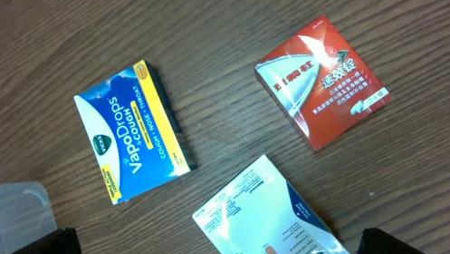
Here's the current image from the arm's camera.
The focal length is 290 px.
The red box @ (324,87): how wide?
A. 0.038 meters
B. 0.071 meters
B. 0.071 meters
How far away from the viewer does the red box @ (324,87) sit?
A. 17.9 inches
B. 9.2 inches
B. 9.2 inches
